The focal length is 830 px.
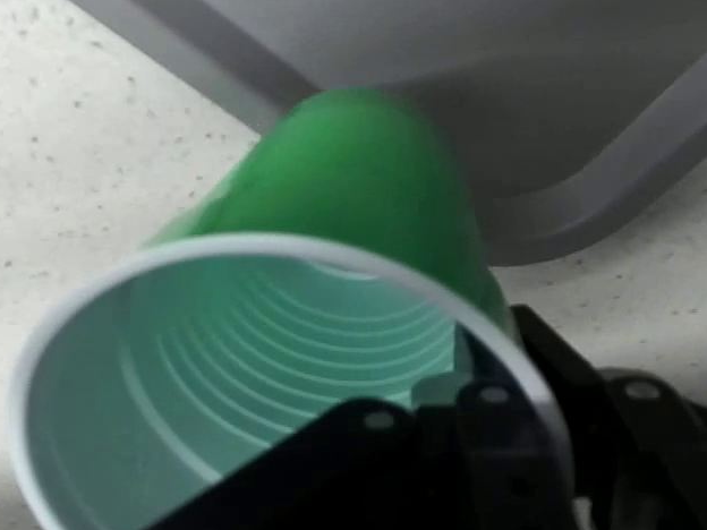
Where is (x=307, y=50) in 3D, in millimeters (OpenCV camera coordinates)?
(-15, -69, 268)

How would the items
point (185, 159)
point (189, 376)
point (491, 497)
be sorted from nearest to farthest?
point (491, 497) → point (189, 376) → point (185, 159)

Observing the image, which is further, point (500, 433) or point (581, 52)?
point (581, 52)

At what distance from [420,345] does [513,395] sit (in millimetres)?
97

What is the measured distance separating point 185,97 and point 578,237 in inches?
5.70

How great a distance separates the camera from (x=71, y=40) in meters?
0.268

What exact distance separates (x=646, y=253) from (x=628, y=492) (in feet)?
0.718

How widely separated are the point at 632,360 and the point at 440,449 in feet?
0.822

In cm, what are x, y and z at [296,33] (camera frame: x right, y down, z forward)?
(-1.8, -7.4, 26.5)

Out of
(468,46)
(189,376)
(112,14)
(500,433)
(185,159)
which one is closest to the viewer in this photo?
(500,433)

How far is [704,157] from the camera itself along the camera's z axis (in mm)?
277

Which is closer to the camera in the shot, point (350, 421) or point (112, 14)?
point (350, 421)

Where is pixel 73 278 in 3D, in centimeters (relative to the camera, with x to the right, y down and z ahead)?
(-10.9, 0.5, 32.1)

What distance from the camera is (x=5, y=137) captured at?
28.7 centimetres

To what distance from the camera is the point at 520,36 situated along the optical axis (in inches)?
10.47

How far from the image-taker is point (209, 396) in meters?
0.192

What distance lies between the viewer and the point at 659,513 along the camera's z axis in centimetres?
10.3

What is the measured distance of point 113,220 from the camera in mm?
307

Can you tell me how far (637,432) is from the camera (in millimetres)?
115

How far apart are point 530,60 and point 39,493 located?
20.1 cm

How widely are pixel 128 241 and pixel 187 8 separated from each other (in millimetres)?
98

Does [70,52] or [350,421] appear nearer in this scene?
[350,421]

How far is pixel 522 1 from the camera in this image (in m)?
0.260
